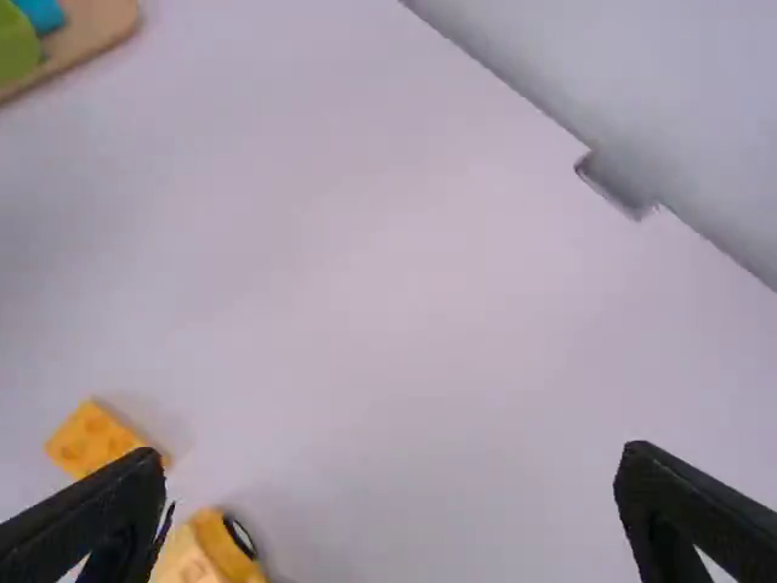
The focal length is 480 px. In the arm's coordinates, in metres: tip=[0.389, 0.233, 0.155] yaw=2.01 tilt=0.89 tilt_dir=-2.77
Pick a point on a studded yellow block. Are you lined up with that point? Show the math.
Studded yellow block: at (90, 440)
Going straight down, the gripper lands at: (365, 502)
Offset right in the picture ≈ -0.146 m
Offset up in the picture ≈ 0.029 m
Picture right, in the arm's axes = (cos(yaw), sin(yaw)) = (cos(2.01), sin(2.01)) = (-0.425, 0.905)
Picture up, in the arm's axes = (-sin(yaw), cos(yaw)) = (-0.905, -0.425)
Move = offset right × picture right + offset up × picture up = -0.146 × (-0.425, 0.905) + 0.029 × (-0.905, -0.425) = (0.036, -0.144) m
New position = tip + move = (0.389, 0.233) + (0.036, -0.144) = (0.425, 0.089) m
Distance to move = √(0.036² + (-0.144)²) = 0.148 m
Lined up (within 0.02 m)? 0.148 ≥ 0.02, so no
